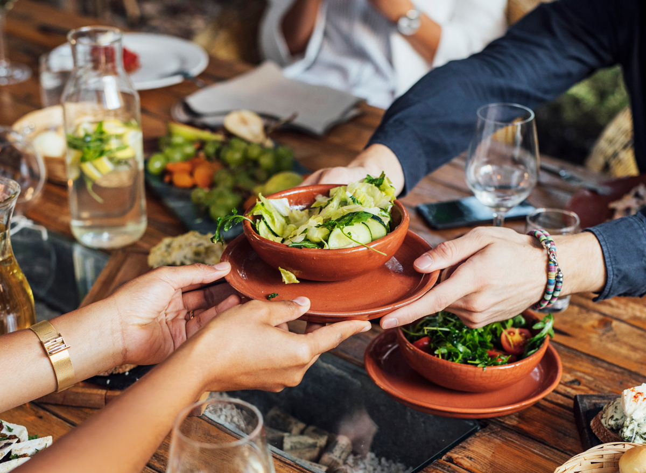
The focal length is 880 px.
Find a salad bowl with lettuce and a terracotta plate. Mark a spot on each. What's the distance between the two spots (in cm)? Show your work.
Salad bowl with lettuce: at (326, 228), depth ≈ 79.0 cm
Terracotta plate: at (335, 294), depth ≈ 79.5 cm
Gap across the image ≈ 6.0 cm
Depth gap = 79.5 - 79.0 = 0.5 cm
Total distance = √(gap across the image² + depth gap²) = √(6.0² + 0.5²) = 6.0 cm
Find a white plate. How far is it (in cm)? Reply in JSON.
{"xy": [153, 58], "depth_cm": 159.7}
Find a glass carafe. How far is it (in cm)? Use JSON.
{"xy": [104, 142], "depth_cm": 100.6}
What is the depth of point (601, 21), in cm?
122.2
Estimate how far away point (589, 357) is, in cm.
90.3
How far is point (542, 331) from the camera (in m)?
0.836
